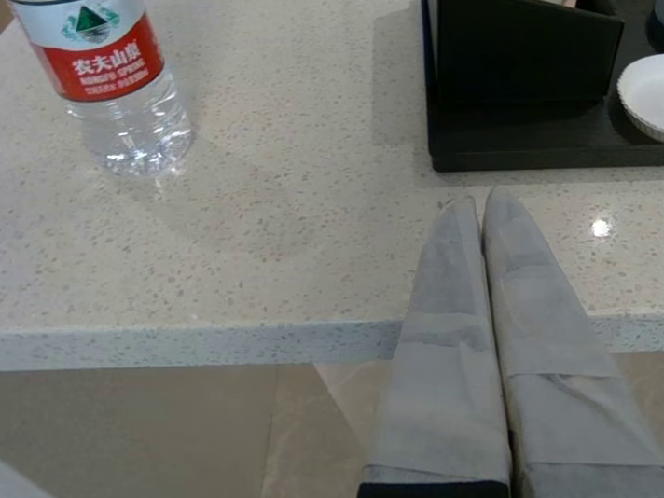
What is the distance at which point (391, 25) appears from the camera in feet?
1.623

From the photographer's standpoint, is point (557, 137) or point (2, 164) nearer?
point (557, 137)

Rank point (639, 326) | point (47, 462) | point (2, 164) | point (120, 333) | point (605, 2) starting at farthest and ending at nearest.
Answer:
point (47, 462), point (2, 164), point (605, 2), point (120, 333), point (639, 326)

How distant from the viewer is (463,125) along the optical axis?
39.2 cm

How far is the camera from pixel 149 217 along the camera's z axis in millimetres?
374

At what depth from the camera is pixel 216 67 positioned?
475 mm

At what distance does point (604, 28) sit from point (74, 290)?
34.5 cm

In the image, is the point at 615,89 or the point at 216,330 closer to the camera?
the point at 216,330

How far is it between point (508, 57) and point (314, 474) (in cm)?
99.5

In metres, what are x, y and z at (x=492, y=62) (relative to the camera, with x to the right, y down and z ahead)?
(0.104, -0.121, 0.377)

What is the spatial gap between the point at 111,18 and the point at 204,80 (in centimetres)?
14.6

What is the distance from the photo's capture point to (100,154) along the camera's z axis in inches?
14.96

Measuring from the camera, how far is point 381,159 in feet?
1.261

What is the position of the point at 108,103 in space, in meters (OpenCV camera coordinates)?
(-0.118, -0.079, 0.346)

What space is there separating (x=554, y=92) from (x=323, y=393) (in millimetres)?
995

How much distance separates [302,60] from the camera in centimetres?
47.1

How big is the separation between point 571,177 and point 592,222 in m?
0.038

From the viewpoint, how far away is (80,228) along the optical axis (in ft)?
1.234

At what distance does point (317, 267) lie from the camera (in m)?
0.332

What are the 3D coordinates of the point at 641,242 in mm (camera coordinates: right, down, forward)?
(173, -4, 315)

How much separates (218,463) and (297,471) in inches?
11.34

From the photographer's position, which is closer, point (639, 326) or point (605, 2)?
point (639, 326)

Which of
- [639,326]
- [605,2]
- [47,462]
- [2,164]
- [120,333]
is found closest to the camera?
[639,326]
